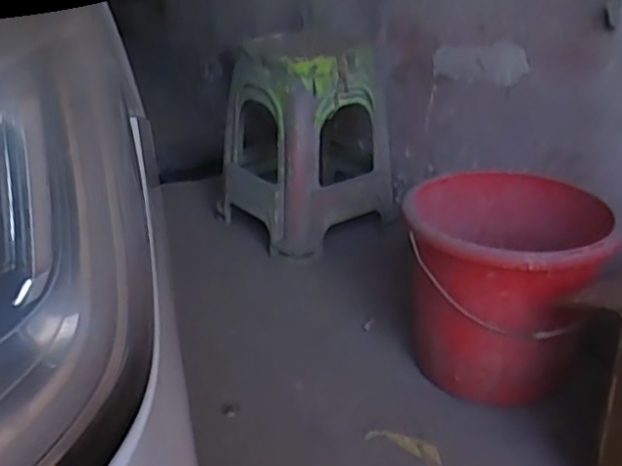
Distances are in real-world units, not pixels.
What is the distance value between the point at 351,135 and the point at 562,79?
0.752 m

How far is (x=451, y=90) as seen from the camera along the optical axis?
1.673 meters

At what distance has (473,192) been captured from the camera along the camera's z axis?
1365mm

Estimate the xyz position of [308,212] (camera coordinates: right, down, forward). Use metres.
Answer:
(-0.008, -0.050, 1.675)

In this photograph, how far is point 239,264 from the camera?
1615 mm

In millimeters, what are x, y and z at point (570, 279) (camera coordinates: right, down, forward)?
(403, 72, 1063)

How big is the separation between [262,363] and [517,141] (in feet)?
2.509

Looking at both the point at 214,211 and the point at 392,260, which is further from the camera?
the point at 214,211

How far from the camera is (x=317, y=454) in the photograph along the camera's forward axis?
1.121 m

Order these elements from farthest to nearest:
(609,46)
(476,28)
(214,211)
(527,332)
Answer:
(214,211), (476,28), (609,46), (527,332)

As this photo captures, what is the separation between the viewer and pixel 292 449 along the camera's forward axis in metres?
1.125

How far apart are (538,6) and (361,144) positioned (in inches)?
29.27

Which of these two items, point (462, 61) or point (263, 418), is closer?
point (263, 418)

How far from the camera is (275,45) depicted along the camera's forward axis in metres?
1.622

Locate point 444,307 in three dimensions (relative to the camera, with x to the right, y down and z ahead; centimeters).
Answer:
(22.8, 12.9, 116.2)

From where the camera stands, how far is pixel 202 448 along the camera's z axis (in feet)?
3.652

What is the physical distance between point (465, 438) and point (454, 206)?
1.522ft

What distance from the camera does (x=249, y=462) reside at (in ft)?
3.556

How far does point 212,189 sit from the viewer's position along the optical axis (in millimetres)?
2080

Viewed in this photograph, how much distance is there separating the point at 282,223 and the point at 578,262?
31.97 inches

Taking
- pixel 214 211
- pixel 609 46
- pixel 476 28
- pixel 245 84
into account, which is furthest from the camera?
pixel 214 211

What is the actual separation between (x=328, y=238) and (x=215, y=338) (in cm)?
51.3
